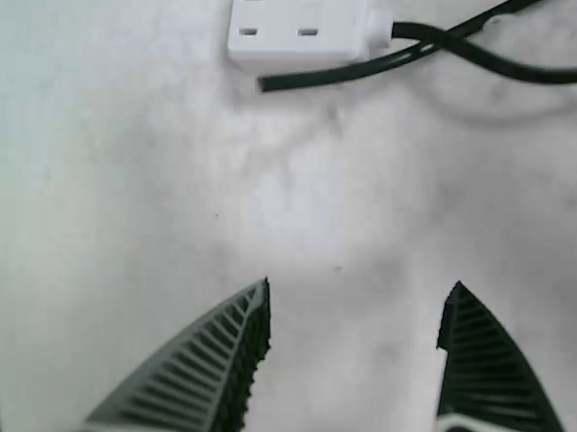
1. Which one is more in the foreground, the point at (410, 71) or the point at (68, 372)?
The point at (410, 71)
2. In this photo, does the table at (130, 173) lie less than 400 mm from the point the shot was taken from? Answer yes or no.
Yes
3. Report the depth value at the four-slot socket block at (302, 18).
141 mm
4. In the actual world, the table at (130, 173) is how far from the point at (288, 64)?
77 mm
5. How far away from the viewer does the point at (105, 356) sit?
175 mm
